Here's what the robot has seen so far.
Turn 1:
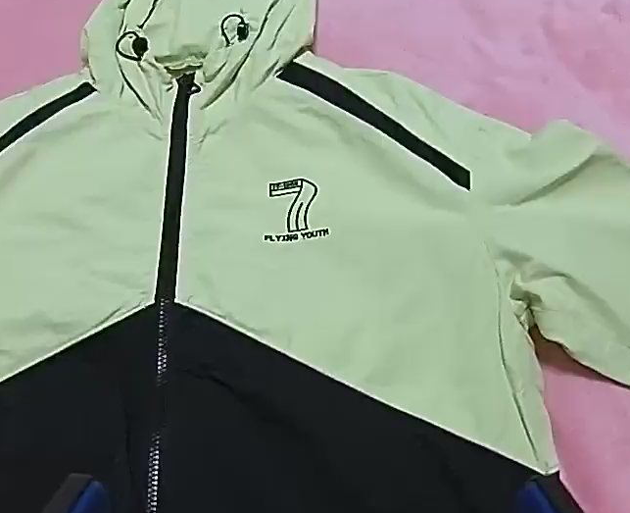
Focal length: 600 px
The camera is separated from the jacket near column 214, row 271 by 430 mm.
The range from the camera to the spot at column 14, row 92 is 551 mm.
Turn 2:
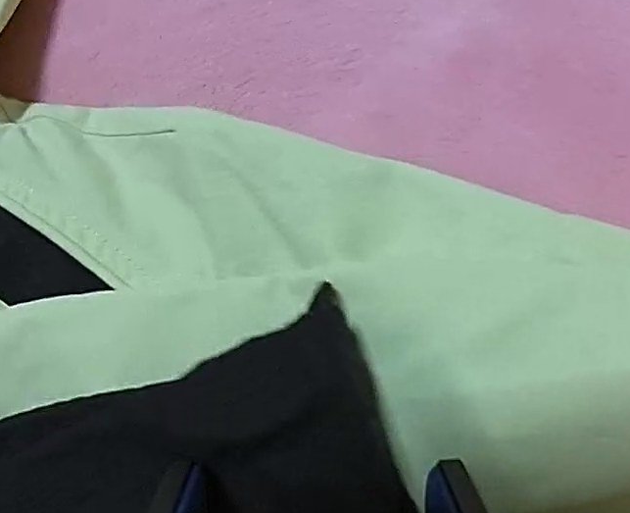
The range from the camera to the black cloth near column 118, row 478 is 121 mm.
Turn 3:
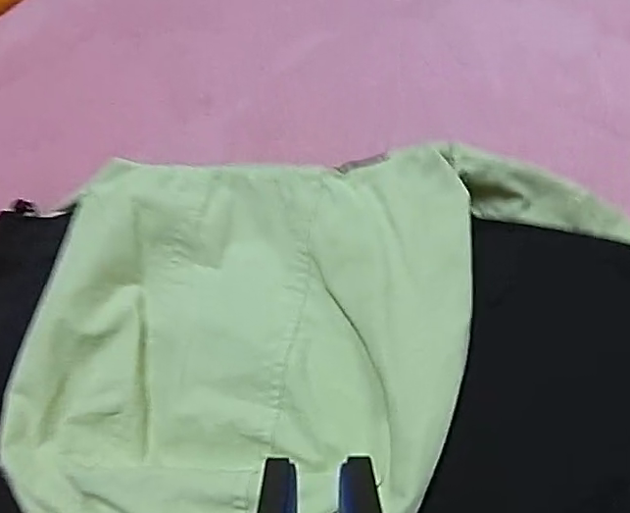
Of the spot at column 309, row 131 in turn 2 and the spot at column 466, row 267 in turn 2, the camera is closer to the spot at column 466, row 267 in turn 2.
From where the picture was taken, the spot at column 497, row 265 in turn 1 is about 420 mm away.
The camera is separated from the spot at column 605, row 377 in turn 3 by 264 mm.
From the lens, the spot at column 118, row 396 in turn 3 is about 329 mm away.
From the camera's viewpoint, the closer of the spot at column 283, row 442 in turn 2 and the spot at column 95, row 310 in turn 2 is the spot at column 283, row 442 in turn 2.
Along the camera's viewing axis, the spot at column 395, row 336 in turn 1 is 402 mm out.
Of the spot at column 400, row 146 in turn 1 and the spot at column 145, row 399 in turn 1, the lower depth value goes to the spot at column 145, row 399 in turn 1.
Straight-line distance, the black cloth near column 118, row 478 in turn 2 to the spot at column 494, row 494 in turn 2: 81 mm.
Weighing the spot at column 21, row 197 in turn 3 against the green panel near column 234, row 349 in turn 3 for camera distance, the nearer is the green panel near column 234, row 349 in turn 3.
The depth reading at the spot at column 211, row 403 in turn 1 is 374 mm.
